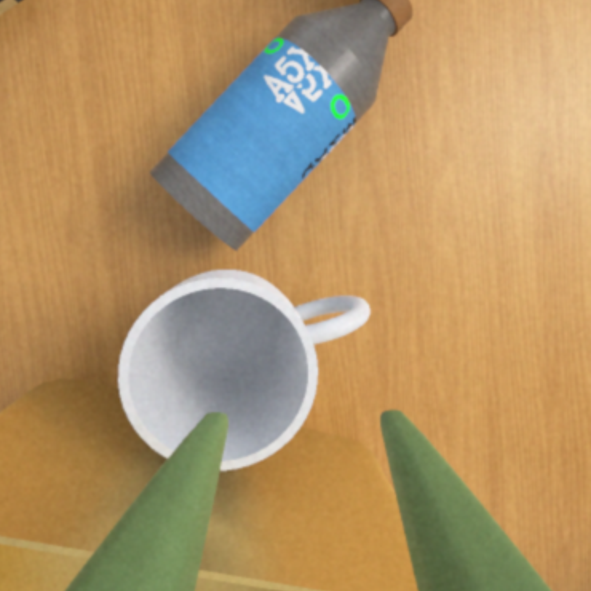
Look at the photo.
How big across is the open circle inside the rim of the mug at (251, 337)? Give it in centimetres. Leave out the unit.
8
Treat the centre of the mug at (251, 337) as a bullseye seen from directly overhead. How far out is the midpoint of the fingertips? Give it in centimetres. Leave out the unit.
3
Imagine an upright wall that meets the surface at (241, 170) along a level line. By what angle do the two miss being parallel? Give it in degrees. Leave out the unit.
79
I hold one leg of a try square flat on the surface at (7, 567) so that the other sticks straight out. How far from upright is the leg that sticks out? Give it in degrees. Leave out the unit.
0
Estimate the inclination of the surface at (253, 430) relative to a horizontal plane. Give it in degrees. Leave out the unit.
89
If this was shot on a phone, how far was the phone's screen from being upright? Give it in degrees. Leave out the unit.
80
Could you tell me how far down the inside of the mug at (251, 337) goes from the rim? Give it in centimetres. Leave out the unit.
10
